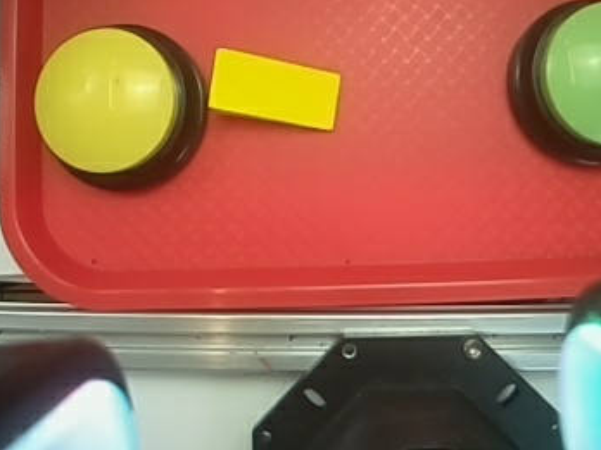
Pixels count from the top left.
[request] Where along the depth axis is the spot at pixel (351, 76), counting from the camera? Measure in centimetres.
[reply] 29.2
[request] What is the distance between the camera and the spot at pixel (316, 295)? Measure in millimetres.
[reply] 289
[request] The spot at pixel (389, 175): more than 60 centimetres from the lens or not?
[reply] nope
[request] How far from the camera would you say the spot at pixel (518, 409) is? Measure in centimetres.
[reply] 26.8
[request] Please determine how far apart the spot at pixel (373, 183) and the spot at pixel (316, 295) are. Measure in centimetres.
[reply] 6.4
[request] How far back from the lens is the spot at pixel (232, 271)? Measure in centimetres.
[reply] 30.2
